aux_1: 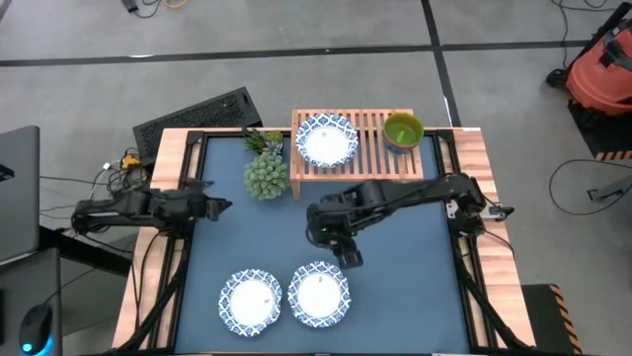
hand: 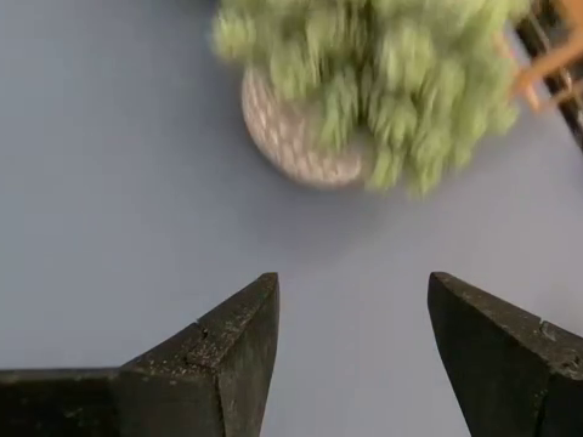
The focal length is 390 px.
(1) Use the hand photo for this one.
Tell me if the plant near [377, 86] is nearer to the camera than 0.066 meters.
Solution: No
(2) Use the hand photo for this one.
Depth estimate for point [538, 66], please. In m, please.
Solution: 0.225
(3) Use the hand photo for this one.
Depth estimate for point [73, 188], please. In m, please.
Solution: 0.179
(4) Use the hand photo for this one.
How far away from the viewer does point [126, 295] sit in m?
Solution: 0.175
